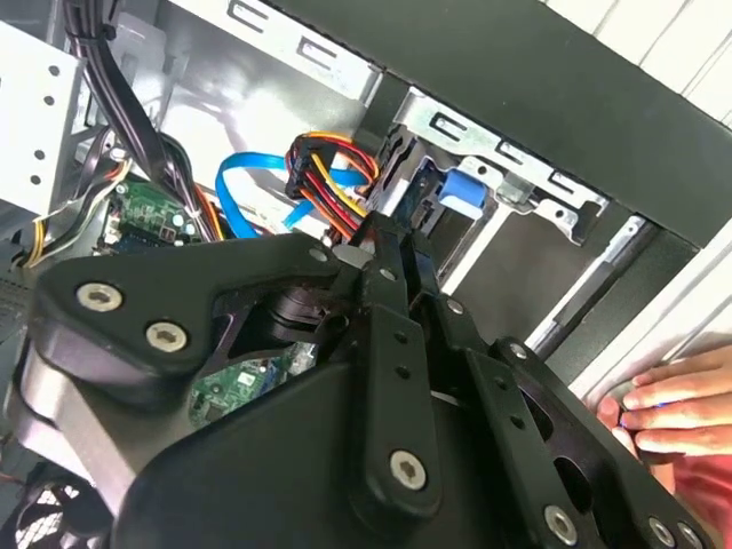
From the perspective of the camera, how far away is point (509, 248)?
0.912 feet

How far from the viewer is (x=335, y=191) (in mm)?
164

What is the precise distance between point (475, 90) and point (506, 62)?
0.012 m

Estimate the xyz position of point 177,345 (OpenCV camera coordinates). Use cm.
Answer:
(-2.8, 1.1, 6.8)

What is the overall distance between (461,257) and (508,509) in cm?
12.8

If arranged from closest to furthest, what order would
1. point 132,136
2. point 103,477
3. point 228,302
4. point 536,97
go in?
point 103,477 < point 228,302 < point 536,97 < point 132,136

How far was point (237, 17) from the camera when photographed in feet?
0.431

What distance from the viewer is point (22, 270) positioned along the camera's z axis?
0.326m

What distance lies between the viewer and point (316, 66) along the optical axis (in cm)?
13.8

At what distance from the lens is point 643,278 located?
16.8 cm

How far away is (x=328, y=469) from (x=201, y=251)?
49 millimetres

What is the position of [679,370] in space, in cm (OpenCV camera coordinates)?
(28.5, 8.8, 40.4)

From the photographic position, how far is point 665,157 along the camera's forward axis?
0.483ft

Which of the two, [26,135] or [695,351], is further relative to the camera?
[695,351]

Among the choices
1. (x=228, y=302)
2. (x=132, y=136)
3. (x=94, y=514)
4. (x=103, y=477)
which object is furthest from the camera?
(x=94, y=514)

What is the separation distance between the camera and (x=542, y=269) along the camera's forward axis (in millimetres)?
227

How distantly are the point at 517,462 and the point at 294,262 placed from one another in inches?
2.38

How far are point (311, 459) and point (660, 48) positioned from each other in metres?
0.345

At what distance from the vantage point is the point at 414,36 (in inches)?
5.19

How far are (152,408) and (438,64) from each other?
0.393ft

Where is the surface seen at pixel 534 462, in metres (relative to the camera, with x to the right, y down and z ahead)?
(0.028, 0.031, 0.074)

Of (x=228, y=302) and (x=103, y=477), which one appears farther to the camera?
(x=228, y=302)

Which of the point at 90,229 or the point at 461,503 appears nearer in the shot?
the point at 461,503
